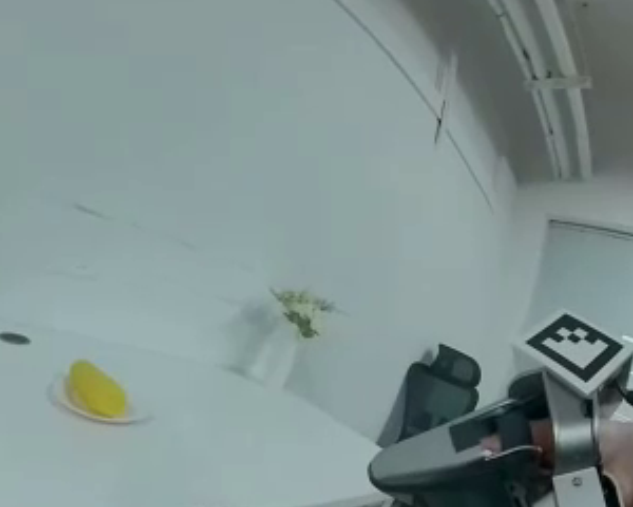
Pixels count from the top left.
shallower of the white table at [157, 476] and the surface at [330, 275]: the white table at [157, 476]
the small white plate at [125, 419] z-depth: 0.337 meters
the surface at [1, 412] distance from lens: 0.212 meters
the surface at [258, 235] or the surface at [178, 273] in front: the surface at [178, 273]
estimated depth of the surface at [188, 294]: 0.852 meters
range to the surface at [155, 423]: 0.373 meters
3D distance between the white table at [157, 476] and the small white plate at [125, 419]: 0.130 meters
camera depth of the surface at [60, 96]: 0.616 meters
